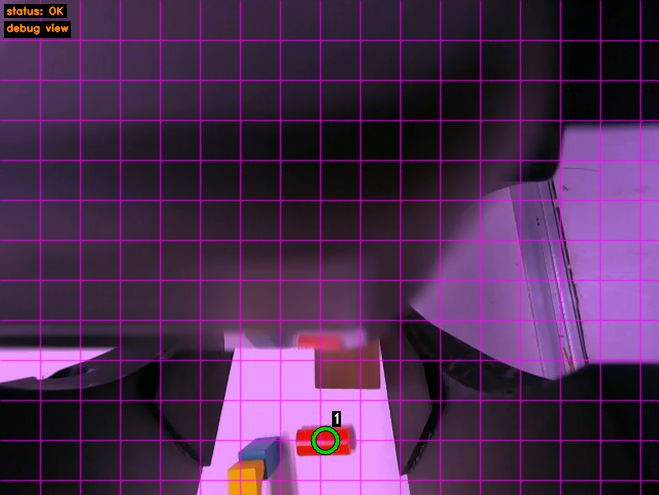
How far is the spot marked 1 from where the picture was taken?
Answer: 37.8 centimeters
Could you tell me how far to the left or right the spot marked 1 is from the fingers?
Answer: Right: 0.8 centimeters
